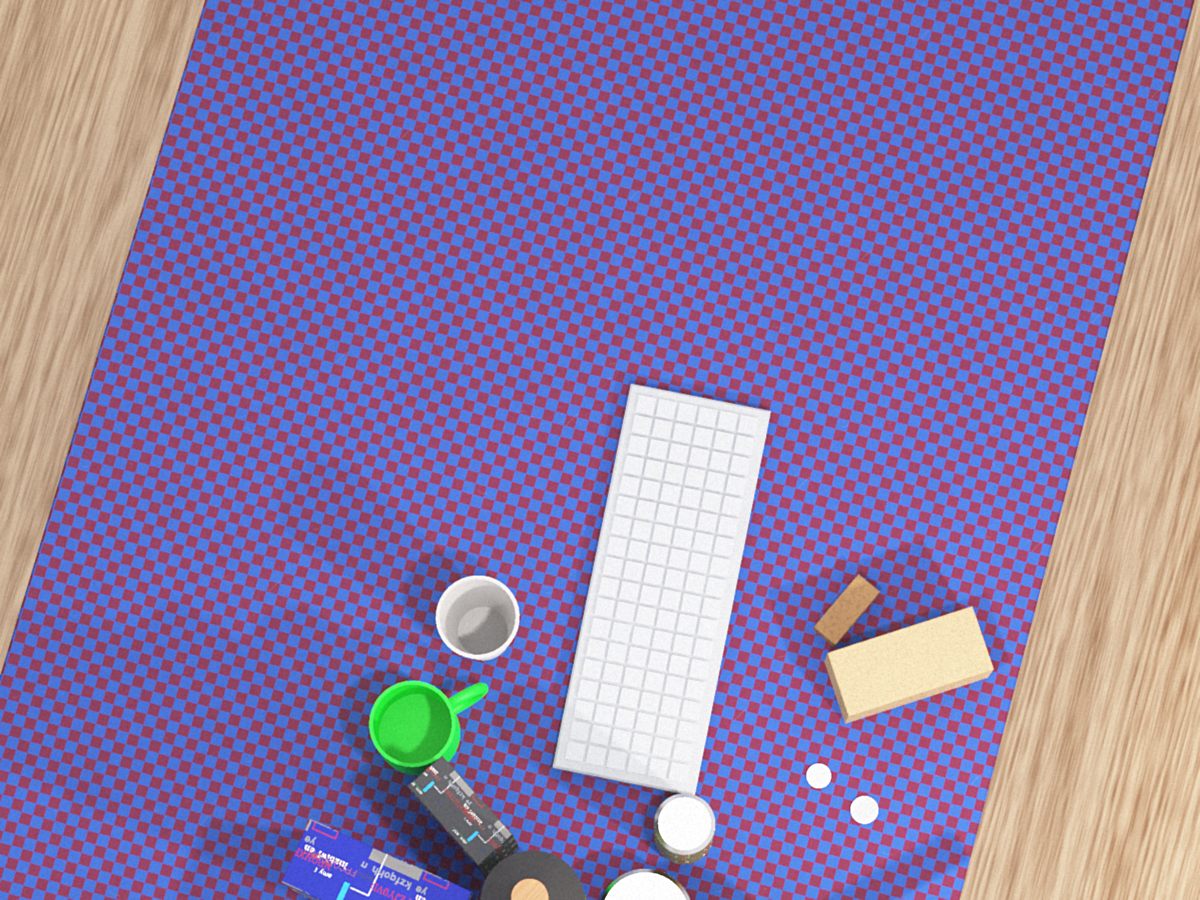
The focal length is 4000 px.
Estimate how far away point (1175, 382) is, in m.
4.419
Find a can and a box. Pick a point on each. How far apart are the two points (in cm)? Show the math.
Can: pixel (684, 828), depth: about 346.7 cm
Box: pixel (908, 664), depth: about 355.4 cm
Offset across the image: about 24.3 cm
Depth offset = 355.4 - 346.7 = 8.7 cm
Straight-line distance = sqrt(offset across the image^2 + depth offset^2) = sqrt(24.3^2 + 8.7^2) = 25.8 cm
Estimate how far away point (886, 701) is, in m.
3.549
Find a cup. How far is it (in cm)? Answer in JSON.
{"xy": [477, 617], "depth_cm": 363.2}
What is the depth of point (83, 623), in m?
3.640
